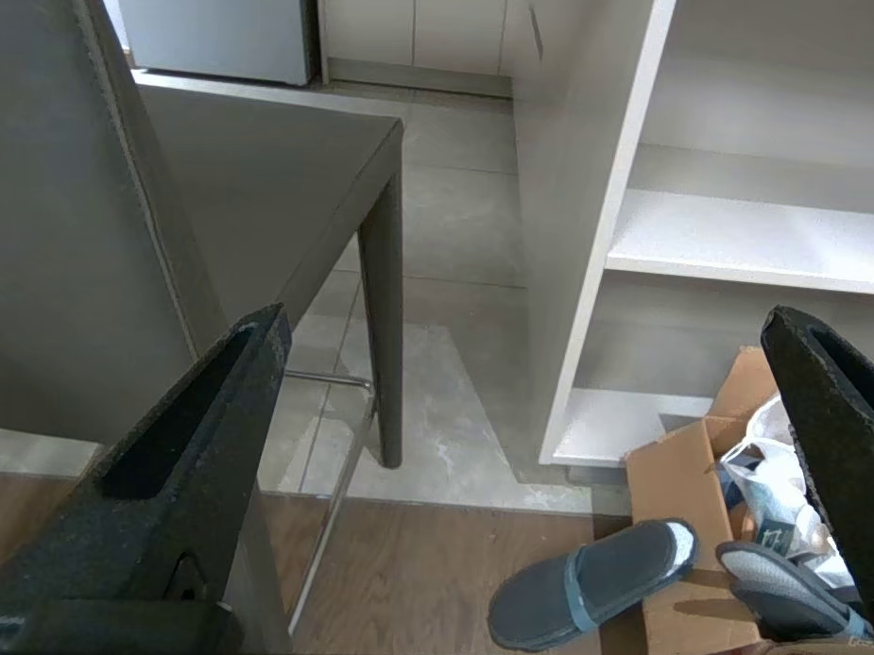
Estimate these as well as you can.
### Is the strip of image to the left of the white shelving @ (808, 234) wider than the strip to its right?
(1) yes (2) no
1

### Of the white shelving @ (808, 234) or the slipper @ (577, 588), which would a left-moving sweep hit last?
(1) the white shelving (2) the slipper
2

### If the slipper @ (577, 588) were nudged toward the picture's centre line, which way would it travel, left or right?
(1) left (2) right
1

